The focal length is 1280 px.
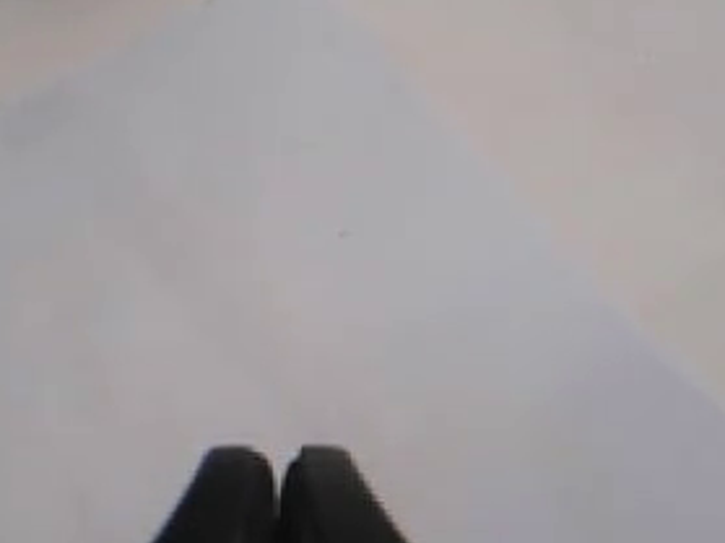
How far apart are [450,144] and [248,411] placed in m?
0.115

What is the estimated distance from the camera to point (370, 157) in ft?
1.350

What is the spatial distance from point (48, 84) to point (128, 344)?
0.383 feet

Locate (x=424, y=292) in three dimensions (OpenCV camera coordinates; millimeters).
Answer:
(18, 6, 381)

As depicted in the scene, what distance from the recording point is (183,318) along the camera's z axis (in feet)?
1.237

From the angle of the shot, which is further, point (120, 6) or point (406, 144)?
point (120, 6)

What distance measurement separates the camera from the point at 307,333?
0.373 meters

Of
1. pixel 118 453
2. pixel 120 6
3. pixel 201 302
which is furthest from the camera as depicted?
pixel 120 6

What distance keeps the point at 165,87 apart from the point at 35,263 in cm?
8.1

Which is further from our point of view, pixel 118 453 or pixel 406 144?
pixel 406 144

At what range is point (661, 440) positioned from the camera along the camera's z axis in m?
0.352

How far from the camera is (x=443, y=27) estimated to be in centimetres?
44.7

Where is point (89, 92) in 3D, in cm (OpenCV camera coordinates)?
(-9.3, -6.1, 43.2)

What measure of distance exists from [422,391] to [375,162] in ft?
0.278

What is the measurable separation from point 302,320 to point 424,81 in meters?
0.104

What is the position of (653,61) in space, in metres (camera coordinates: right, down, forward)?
(0.096, -0.070, 0.434)

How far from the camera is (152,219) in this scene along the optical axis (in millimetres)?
399

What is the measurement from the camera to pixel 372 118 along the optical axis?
16.58 inches

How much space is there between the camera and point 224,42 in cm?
44.4

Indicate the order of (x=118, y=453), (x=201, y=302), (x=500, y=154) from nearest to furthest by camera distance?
(x=118, y=453) → (x=201, y=302) → (x=500, y=154)

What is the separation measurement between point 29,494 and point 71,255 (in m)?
0.081

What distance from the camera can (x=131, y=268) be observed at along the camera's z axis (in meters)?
0.388
